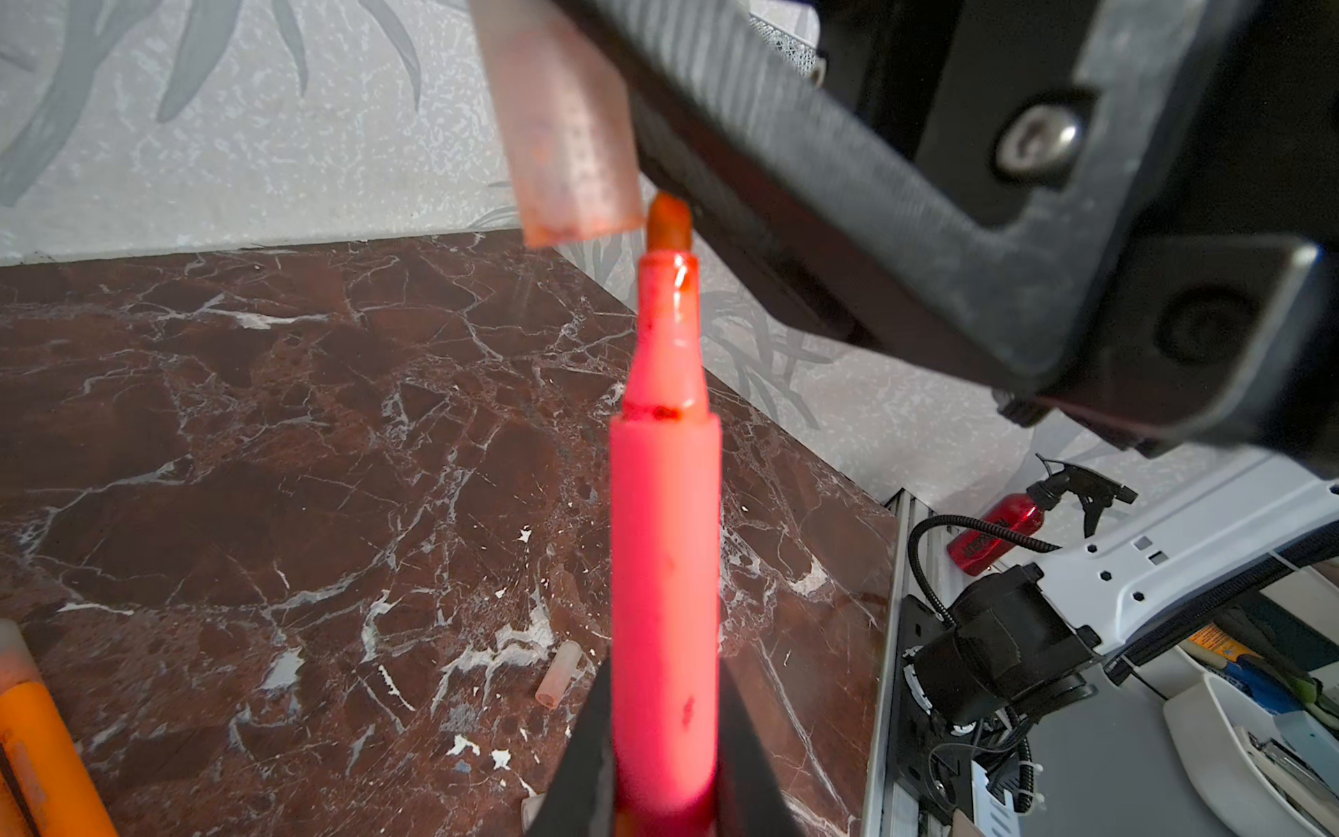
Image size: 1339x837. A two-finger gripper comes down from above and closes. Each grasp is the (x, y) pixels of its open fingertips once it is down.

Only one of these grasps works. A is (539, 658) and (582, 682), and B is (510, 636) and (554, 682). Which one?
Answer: A

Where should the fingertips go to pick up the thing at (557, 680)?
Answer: [[533, 659], [584, 693]]

